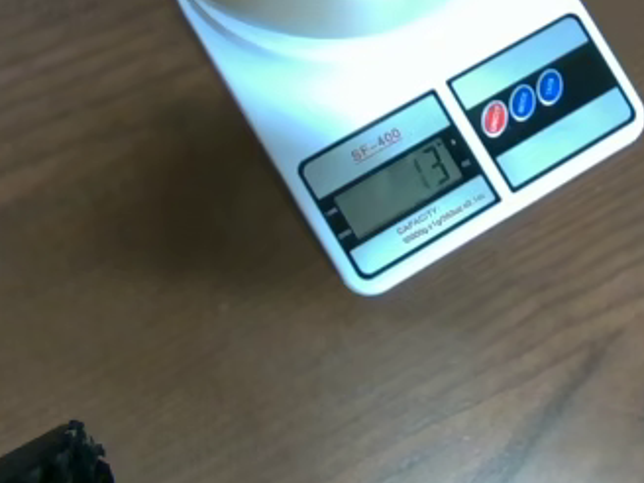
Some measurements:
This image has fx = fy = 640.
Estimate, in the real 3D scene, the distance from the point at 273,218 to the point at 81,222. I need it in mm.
82 mm
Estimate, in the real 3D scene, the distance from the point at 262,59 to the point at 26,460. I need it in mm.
212 mm
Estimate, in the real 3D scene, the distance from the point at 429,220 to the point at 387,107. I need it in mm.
51 mm
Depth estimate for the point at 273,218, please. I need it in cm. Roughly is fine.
28 cm
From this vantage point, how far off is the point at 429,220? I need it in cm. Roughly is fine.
26 cm
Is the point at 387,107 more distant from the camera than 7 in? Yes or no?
yes
